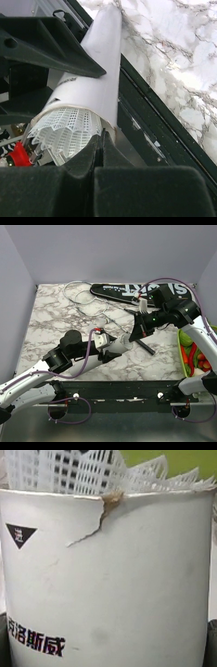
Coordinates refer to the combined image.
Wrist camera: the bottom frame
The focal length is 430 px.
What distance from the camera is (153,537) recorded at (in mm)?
102

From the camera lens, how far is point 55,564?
0.342ft

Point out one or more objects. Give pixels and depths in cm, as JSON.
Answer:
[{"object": "shuttlecock", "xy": [65, 464], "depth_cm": 13.2}]

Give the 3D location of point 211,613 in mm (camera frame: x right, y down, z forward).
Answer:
(111, 59, 448)

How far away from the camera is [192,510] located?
0.108 meters

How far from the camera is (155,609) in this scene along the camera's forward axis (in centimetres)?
10.7

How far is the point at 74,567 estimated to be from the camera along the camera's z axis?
0.337 ft

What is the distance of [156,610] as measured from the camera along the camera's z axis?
10.7 cm

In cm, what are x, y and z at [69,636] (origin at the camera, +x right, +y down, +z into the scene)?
(-1.0, 2.0, 10.8)

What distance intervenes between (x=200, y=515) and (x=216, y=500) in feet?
1.481

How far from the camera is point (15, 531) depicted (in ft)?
0.362

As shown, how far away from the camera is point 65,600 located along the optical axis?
106 millimetres

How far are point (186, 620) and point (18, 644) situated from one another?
48 mm
